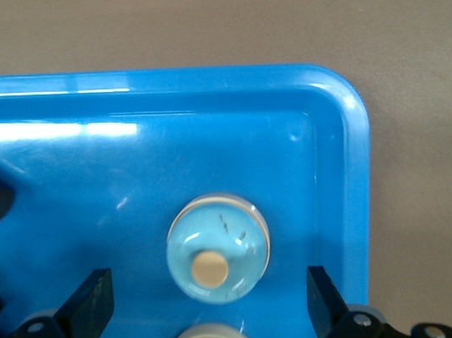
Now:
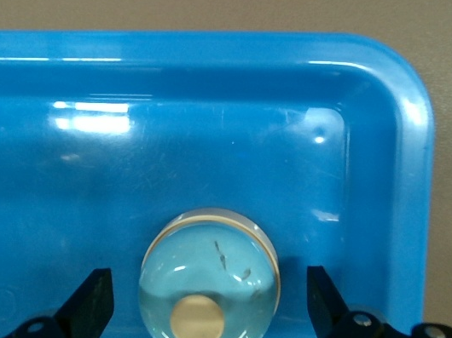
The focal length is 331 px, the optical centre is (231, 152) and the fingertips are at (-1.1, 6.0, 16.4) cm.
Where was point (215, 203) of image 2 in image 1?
[219, 188]
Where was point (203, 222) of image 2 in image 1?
[210, 203]
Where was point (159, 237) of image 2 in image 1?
[179, 215]
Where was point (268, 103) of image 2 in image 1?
[255, 113]
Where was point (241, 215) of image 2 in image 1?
[239, 196]
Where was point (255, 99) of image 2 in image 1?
[245, 110]
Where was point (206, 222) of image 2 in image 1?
[213, 203]
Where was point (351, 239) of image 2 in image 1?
[320, 213]
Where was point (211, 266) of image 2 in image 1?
[217, 231]
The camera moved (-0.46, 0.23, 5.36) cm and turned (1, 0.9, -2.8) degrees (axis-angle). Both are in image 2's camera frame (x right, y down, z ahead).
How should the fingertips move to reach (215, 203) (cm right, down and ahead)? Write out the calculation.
Match in image 1: (219, 188)
Lens distortion: small, but the parallax is too slight for a reliable depth
Depth by eye: about 16.1 cm
Right of the camera = (x - centre x) * depth / focal length = (215 - 231) * 16.1 / 331 = -0.8 cm
Down from the camera = (y - centre y) * depth / focal length = (203 - 152) * 16.1 / 331 = 2.5 cm
From the fingertips = (right, down, depth) - fingertips = (-0.8, 2.5, 16.1) - (-1.1, 6.0, 16.4) = (0.3, -3.5, -0.3) cm
If I closed now, would that point be between the fingertips? no
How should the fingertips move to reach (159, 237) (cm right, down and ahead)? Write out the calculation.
Match in image 1: (179, 215)
Lens distortion: small
With the camera's turn undone = (179, 215) rotated by (-1, -0.9, 2.8) degrees = (170, 218)
Disparity in y = 218 - 237 = -19 px
Pixels from centre = 218 - 152 = 66 px
Depth = (focal length * move down - pixels from centre * move ahead) / disparity = (331 * 0.23 - 66 * 5.36) / (-19) = (76.13 - 353.76) / (-19) = -277.63 / (-19) = 14.6 cm
Right of the camera = (x - centre x) * depth / focal length = (159 - 231) * 14.6 / 331 = -3.2 cm
Down from the camera = (y - centre y) * depth / focal length = (237 - 152) * 14.6 / 331 = 3.7 cm
From the fingertips = (right, down, depth) - fingertips = (-3.2, 3.7, 14.6) - (-1.1, 6.0, 16.4) = (-2.1, -2.3, -1.8) cm
If I closed now, would that point be between the fingertips? no
